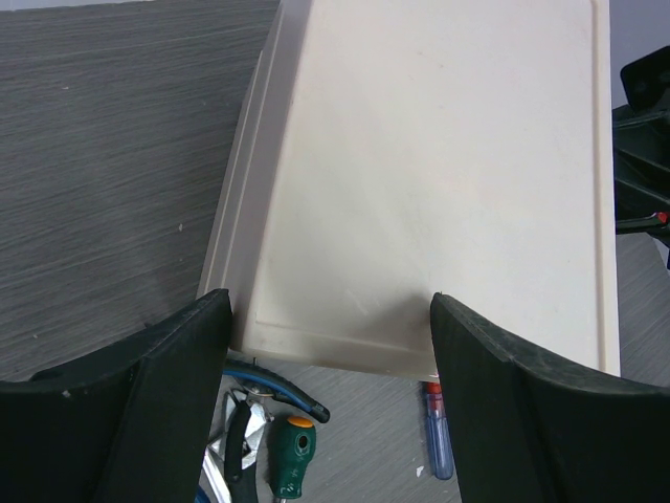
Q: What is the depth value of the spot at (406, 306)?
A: 148 millimetres
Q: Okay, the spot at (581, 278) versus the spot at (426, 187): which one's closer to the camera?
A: the spot at (426, 187)
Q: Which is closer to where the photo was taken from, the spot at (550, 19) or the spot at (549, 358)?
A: the spot at (549, 358)
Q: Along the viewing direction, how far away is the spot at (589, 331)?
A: 182 millimetres
